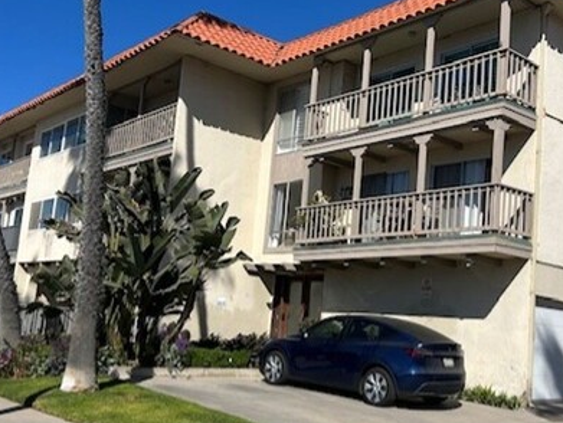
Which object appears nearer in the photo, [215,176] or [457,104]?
[457,104]

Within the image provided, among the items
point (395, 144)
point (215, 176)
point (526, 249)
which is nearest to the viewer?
point (526, 249)

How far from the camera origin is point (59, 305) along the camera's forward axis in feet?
55.5

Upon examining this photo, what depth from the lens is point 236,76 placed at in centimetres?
2273

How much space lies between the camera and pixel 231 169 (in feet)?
73.0

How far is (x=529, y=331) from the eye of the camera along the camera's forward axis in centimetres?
1512

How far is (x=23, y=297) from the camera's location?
30.7 metres

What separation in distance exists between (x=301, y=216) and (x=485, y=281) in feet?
17.4

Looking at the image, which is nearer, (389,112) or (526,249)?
(526,249)

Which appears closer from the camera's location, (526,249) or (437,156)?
(526,249)

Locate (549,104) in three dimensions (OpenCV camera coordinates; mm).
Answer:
(5803, -2330, 16152)

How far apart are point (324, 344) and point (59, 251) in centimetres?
1528

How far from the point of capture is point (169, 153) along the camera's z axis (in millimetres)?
21260

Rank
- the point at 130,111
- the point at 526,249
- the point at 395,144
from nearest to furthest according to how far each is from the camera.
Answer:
the point at 526,249, the point at 395,144, the point at 130,111

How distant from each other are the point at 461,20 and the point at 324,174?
5.67 m

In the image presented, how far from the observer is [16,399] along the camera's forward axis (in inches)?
482

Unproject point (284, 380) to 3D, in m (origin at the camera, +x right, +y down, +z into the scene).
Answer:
(0.06, 3.47, 15.45)

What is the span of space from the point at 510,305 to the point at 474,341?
1.19 metres

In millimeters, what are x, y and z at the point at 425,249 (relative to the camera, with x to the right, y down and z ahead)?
(3031, 802, 15758)

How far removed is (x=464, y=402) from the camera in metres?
15.3

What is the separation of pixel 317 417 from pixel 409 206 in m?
6.28

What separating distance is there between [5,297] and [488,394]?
10.1m

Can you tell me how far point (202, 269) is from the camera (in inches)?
675
